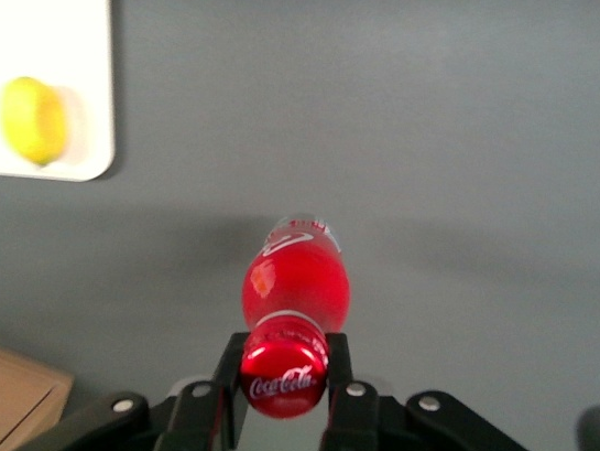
Quick one: is the red cap under 5 cm wide?
Yes

